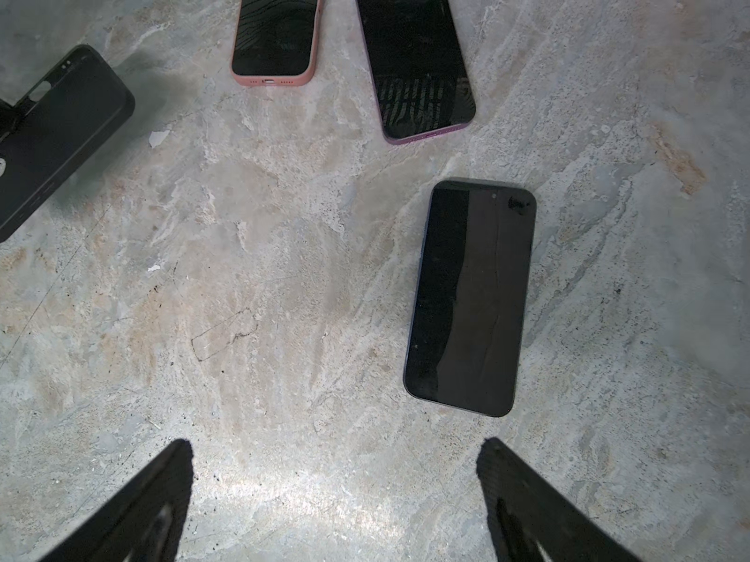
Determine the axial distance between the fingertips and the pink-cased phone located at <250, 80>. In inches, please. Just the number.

10.0

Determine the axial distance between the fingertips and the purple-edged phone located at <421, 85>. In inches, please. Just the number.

8.8

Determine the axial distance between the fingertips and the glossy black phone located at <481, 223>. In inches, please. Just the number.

6.0

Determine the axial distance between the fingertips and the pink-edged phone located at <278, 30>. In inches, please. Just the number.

10.7

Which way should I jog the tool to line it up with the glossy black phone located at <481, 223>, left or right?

right

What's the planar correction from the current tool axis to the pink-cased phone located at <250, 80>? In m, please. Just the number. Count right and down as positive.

(-0.068, -0.106)

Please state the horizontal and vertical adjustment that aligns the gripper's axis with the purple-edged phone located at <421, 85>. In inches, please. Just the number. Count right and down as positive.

(2.9, -4.0)

